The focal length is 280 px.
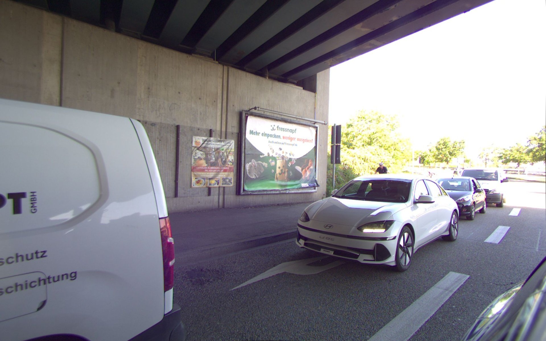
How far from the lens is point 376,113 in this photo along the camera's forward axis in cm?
6044

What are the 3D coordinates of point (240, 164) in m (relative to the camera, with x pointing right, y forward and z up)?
(-0.97, 9.46, 0.09)

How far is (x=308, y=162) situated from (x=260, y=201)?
8.94 ft

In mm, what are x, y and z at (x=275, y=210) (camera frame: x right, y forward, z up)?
(188, 8829, -1316)

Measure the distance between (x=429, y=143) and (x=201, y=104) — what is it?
66.1m

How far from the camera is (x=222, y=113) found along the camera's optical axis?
9102mm

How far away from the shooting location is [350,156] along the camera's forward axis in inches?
1909

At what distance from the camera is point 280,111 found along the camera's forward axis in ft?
32.0

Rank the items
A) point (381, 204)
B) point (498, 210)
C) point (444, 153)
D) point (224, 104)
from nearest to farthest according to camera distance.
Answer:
point (381, 204) → point (224, 104) → point (498, 210) → point (444, 153)

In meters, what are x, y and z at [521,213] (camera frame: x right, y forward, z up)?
(9.32, 10.43, -1.66)

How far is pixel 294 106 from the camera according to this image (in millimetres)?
11131

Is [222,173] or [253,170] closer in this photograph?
[222,173]

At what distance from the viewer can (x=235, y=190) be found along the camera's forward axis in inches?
369

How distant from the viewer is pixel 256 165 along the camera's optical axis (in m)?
9.79

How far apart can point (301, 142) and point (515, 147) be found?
67.5m

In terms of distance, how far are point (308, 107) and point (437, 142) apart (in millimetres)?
60432

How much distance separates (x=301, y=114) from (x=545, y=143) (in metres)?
53.2

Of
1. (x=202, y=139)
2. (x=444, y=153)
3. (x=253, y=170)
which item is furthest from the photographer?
(x=444, y=153)

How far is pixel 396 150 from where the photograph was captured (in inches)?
2129

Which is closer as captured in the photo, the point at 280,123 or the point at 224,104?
the point at 224,104

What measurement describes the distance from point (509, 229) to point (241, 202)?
761cm

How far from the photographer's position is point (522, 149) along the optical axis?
55.9m

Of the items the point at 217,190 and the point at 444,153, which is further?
the point at 444,153
